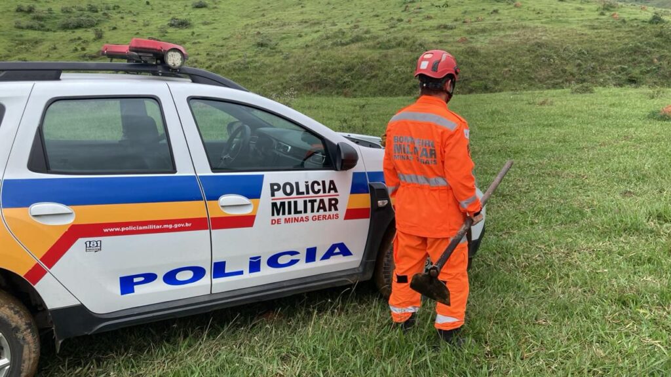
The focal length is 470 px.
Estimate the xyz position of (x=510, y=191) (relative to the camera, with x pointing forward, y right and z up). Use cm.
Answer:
(599, 221, -4)

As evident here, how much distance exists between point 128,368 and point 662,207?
4.94 metres

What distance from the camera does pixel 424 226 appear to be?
2.75 m

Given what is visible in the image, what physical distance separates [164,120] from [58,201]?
2.33ft

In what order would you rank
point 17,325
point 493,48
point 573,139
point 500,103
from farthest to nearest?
point 493,48 → point 500,103 → point 573,139 → point 17,325

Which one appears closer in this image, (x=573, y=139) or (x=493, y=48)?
(x=573, y=139)

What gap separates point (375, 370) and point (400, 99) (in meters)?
16.4

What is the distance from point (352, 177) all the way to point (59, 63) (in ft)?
6.11

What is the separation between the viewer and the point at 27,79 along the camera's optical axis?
2541 mm

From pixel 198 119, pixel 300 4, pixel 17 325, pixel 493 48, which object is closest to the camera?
pixel 17 325

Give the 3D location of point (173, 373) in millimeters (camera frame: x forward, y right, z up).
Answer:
(2631, -903, -1031)

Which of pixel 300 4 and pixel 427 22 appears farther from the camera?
pixel 300 4

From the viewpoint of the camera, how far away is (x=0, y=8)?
131 ft

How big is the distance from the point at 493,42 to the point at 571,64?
14.1 ft

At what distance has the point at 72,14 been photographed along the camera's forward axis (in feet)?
130

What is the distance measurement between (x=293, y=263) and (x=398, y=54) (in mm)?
22854

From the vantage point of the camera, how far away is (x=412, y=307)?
299cm

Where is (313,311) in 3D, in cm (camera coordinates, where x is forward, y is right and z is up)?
(343, -16, -89)

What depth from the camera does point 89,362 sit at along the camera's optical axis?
2.77 metres

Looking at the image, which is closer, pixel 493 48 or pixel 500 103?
pixel 500 103

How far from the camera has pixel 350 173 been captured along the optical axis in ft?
10.5

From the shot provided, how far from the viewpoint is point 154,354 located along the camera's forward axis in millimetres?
2822

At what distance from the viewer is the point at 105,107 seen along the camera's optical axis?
2656 mm
